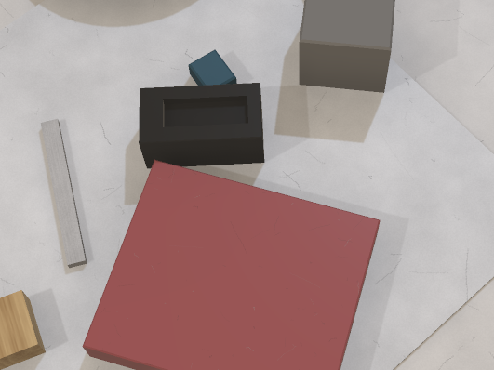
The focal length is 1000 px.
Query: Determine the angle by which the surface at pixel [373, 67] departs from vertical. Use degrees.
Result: 0
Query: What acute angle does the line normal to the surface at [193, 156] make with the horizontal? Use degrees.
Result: 0
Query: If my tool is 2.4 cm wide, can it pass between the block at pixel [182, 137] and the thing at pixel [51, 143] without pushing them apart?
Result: Yes
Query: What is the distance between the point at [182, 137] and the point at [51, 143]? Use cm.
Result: 8.5
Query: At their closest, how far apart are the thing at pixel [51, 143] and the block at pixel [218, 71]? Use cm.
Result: 8.3
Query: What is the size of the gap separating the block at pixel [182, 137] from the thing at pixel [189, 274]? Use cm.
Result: 0.5
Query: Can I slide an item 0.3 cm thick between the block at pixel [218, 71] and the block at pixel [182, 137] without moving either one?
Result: Yes
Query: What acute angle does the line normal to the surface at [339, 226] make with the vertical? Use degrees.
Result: 0
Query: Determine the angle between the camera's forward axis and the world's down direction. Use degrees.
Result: 23
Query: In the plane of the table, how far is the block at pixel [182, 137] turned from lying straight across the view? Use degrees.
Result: 2
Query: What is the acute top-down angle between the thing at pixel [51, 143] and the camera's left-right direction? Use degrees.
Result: 76
